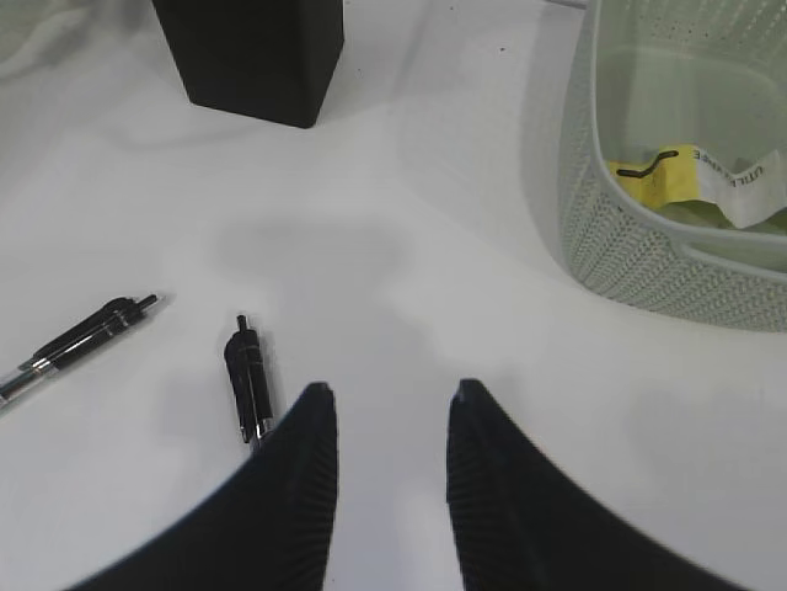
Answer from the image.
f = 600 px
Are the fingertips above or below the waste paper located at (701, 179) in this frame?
In the frame, the fingertips are below the waste paper located at (701, 179).
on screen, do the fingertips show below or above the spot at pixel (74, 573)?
The fingertips appear above the spot at pixel (74, 573) in the shot.
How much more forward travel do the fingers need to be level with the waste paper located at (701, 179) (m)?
0.187 m from the fingertips.
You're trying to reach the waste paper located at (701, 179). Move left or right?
It's right for the waste paper located at (701, 179).
